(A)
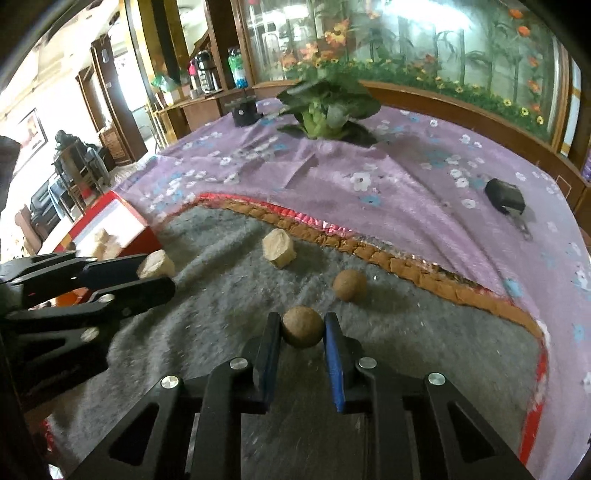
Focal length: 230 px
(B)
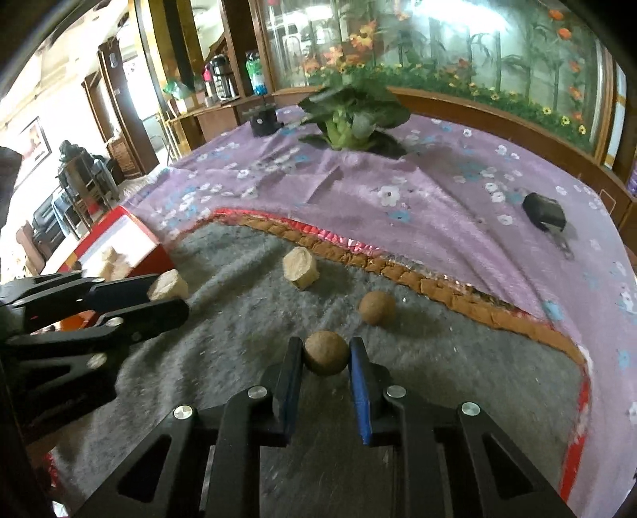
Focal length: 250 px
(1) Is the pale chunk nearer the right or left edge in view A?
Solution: left
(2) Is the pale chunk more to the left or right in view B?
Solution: left
